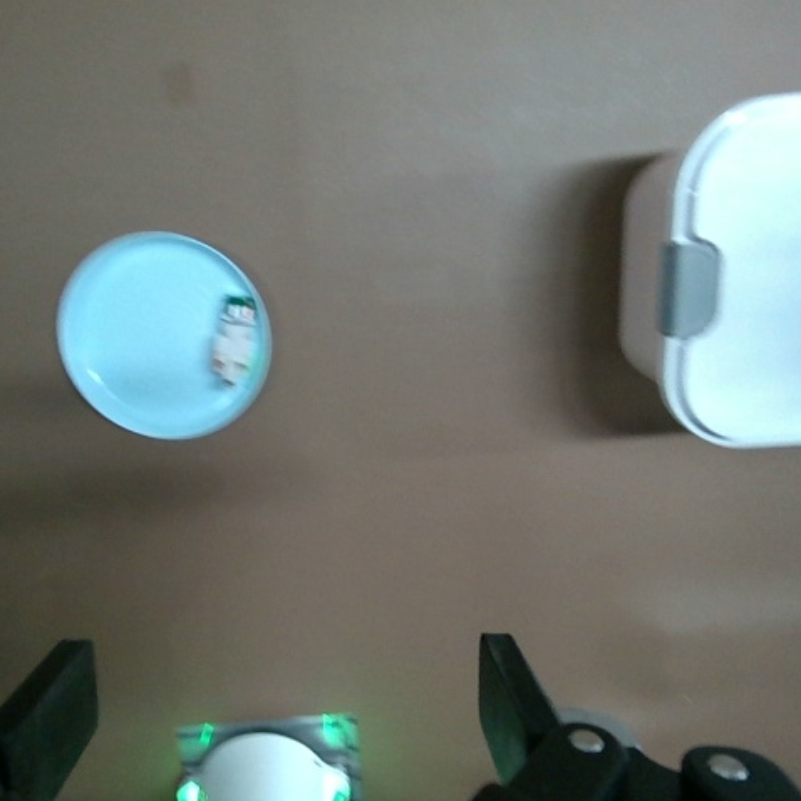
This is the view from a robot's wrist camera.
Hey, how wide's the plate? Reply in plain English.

I'd say 0.191 meters.

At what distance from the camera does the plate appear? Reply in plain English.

Around 0.585 meters.

